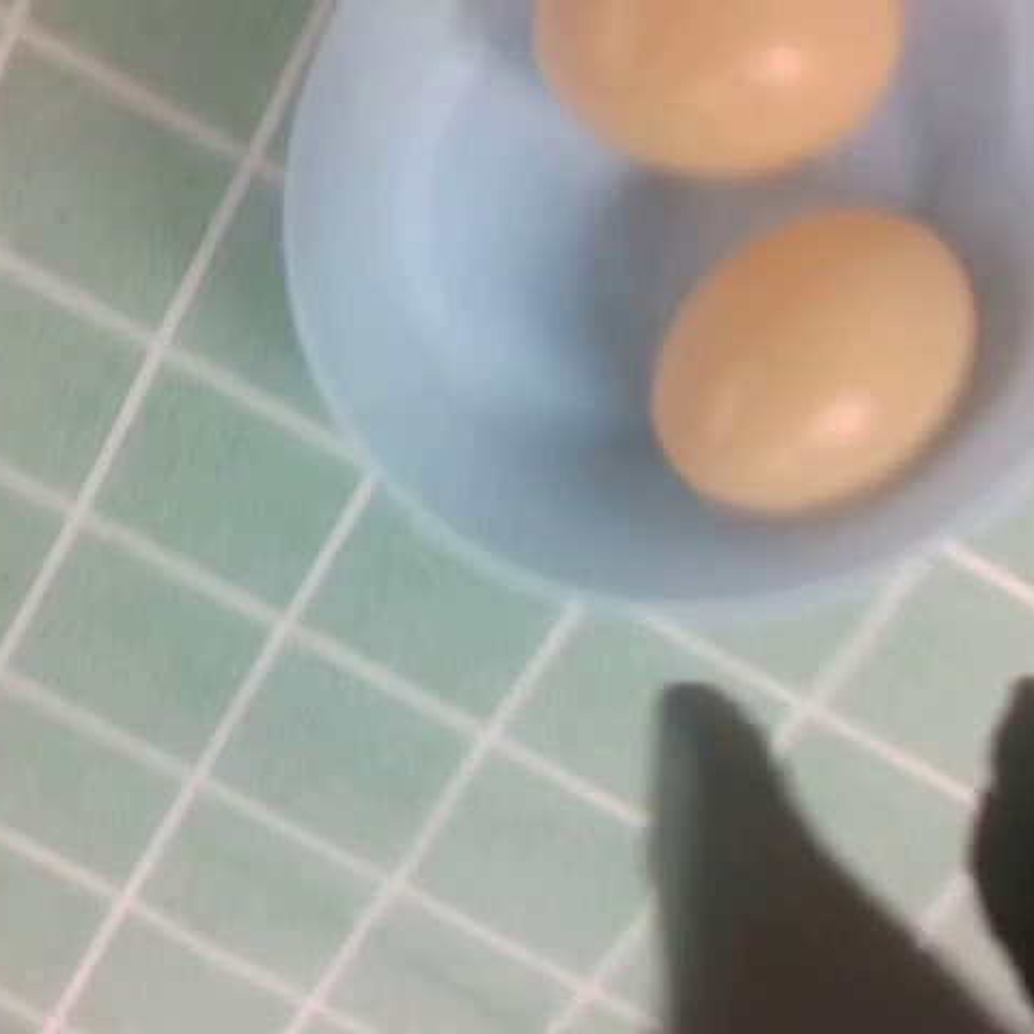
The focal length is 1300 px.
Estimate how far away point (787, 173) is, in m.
0.223
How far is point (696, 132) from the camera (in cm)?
18.3
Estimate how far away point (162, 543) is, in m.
0.265
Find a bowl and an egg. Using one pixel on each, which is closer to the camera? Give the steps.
Bowl: at (490, 270), depth ≈ 23.4 cm
Egg: at (815, 365), depth ≈ 19.1 cm
Compare the depths: 19.1 < 23.4
Closer: egg
